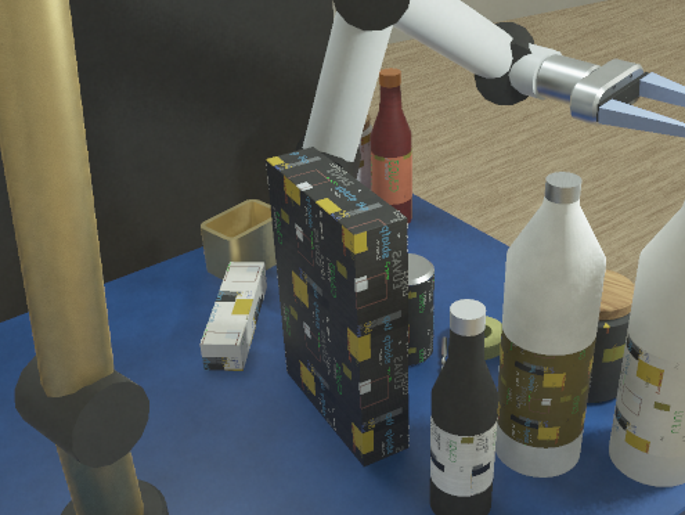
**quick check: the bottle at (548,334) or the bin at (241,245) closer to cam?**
The bottle

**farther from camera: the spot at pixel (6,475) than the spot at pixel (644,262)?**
Yes

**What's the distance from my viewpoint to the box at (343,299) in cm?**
83.7 centimetres

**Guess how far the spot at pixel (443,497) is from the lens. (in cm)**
83.8 centimetres

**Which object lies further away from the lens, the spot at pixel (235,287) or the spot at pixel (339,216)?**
The spot at pixel (235,287)

